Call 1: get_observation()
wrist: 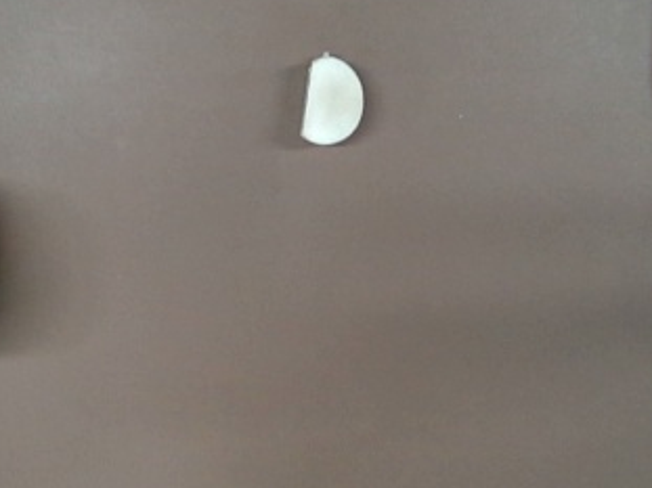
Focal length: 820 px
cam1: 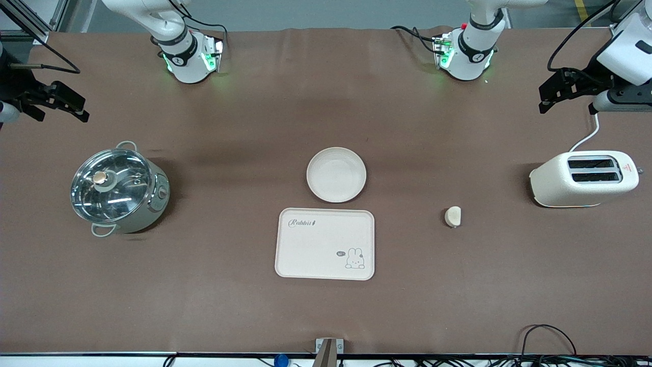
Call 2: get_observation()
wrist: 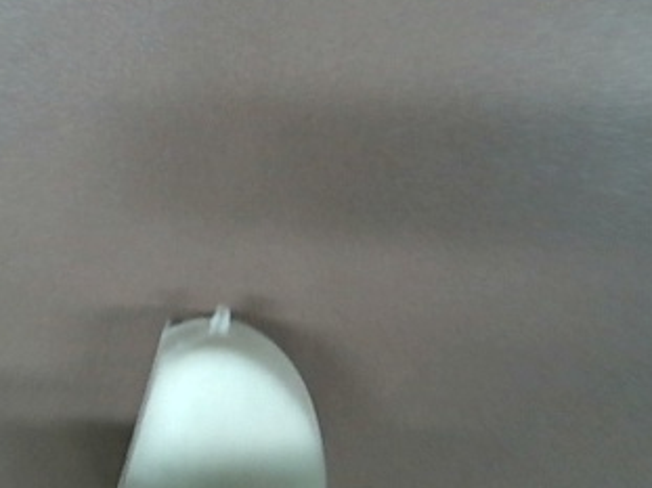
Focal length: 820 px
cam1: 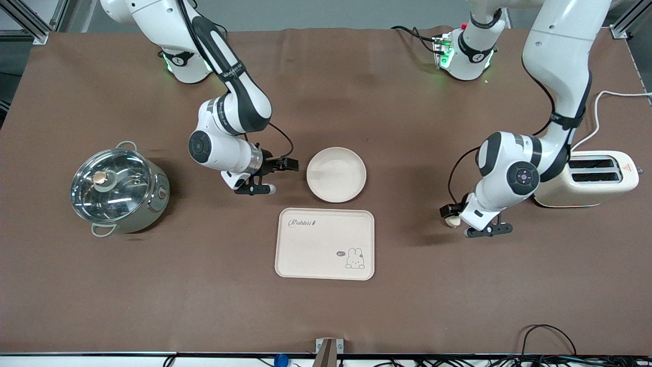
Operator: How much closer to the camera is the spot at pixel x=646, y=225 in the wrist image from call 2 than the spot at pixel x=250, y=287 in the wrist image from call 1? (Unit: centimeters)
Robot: 44.6 centimetres
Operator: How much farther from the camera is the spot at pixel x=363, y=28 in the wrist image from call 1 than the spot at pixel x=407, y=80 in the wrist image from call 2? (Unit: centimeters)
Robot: 43.5 centimetres
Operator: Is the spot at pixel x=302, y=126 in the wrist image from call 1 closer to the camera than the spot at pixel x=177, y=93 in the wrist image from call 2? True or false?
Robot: false
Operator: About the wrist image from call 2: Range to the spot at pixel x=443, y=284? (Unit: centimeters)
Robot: ~19.3 centimetres
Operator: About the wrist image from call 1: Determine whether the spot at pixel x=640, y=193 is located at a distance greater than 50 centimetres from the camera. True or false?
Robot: true
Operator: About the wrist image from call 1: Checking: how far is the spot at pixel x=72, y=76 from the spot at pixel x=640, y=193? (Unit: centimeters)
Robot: ~44.7 centimetres
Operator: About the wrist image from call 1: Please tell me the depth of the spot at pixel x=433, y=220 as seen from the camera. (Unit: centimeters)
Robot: ~64.4 centimetres
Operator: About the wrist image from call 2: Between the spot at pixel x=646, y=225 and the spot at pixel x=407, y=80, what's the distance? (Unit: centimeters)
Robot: ~6.6 centimetres
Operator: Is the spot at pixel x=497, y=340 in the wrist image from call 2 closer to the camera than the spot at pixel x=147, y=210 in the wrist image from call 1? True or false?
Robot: true
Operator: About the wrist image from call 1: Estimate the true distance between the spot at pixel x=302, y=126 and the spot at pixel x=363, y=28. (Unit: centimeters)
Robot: ~8.6 centimetres
